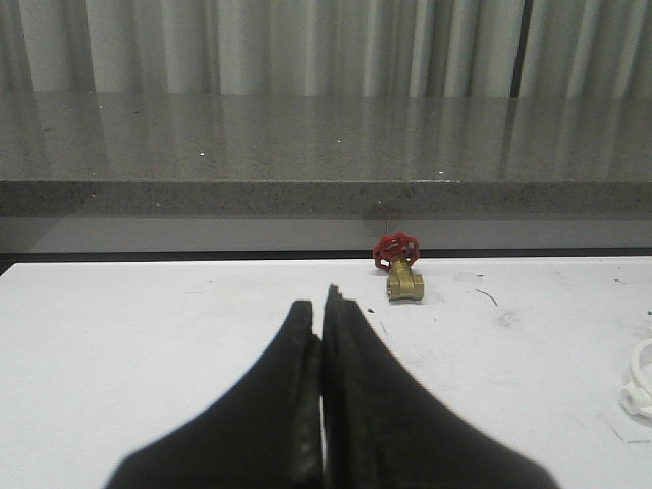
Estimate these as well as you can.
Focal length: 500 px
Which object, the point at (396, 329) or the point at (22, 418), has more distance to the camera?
In terms of distance to the camera, between the point at (396, 329) and the point at (22, 418) the larger belongs to the point at (396, 329).

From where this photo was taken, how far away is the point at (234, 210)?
From the lens, the point at (234, 210) is about 562 millimeters away.

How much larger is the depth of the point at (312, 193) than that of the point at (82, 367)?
With the point at (82, 367) set to zero depth, the point at (312, 193) sits at 157 millimeters.

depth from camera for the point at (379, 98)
Judging by eye, the point at (379, 98) is 1116 millimeters from the camera.

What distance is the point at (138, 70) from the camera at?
Measured from the camera, the point at (138, 70) is 1097 millimeters away.

